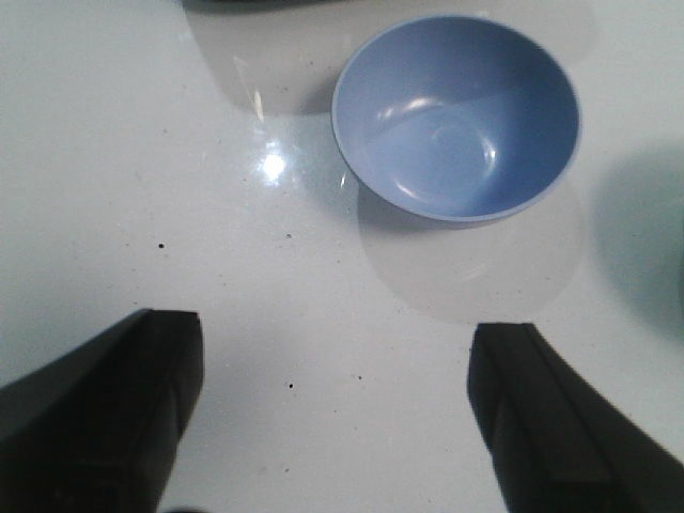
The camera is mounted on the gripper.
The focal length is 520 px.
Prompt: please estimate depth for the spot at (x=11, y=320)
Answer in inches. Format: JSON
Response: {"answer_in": 12.0}

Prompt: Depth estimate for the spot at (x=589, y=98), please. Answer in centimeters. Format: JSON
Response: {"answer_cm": 34.6}

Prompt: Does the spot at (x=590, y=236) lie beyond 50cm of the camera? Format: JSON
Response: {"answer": false}

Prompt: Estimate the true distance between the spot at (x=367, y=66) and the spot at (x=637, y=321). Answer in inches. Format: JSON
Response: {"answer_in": 8.2}

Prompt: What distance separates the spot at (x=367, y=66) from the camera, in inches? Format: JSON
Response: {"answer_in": 12.1}

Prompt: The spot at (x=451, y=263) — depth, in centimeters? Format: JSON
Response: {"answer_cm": 30.8}

